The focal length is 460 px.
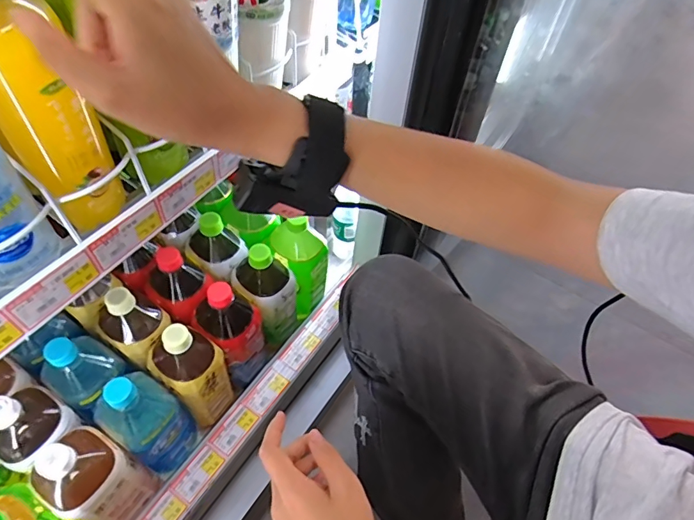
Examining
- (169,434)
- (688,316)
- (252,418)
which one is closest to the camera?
(688,316)

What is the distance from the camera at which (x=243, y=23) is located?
1.357 feet

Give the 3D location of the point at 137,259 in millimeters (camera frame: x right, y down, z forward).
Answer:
(-302, 0, 663)

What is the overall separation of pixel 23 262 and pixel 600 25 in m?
0.504

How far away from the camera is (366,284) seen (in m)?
0.549

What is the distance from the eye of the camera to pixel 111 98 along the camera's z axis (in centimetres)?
22.0

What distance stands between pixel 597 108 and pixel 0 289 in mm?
531

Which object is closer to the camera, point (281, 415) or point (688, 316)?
point (688, 316)

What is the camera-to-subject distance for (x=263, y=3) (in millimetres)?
406

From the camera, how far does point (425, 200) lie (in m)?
0.299

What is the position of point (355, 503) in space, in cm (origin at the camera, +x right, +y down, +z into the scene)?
(0.6, 17.8, 33.5)

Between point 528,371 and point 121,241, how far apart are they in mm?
420

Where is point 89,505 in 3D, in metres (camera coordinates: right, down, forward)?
(-0.270, 0.259, 0.483)

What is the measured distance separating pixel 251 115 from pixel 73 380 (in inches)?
17.96

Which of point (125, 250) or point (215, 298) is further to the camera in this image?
point (215, 298)

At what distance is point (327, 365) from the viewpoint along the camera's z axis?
81.5 centimetres

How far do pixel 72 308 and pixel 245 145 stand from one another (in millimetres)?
490

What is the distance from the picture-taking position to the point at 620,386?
2.524 feet

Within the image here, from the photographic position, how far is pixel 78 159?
13.13 inches

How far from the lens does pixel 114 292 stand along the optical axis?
565 mm

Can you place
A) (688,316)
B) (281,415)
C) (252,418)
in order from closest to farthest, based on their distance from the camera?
(688,316)
(281,415)
(252,418)

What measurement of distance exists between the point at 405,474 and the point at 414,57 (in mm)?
512

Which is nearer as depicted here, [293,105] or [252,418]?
[293,105]
